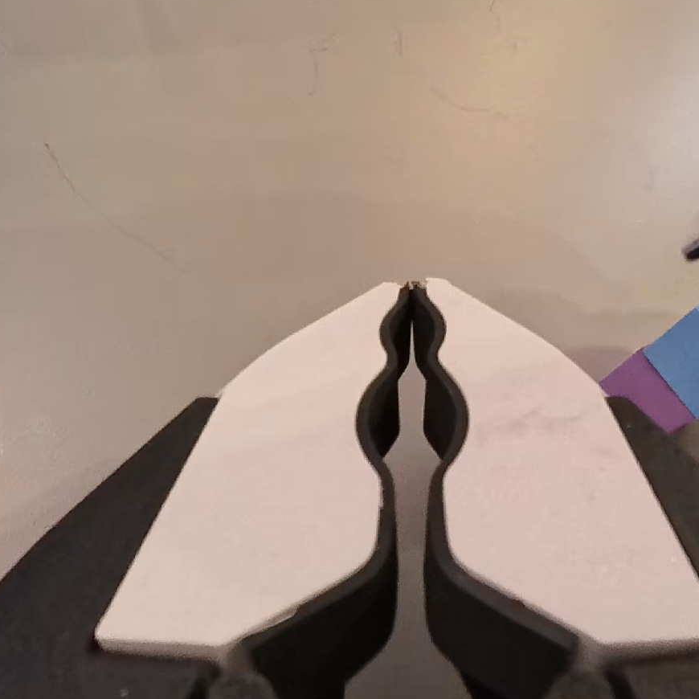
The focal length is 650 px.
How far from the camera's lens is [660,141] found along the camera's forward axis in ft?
0.911

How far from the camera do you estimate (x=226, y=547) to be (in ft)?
0.245

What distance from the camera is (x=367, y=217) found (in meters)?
0.218

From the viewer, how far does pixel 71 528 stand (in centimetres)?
7.9

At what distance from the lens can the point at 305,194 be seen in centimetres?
21.7

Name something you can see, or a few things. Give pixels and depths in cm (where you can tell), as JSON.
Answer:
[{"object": "purple cube", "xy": [647, 392]}, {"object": "grey table", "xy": [229, 38], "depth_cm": 24.6}]

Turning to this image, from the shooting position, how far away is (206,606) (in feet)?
0.225

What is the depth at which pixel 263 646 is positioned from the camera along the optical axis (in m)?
0.065
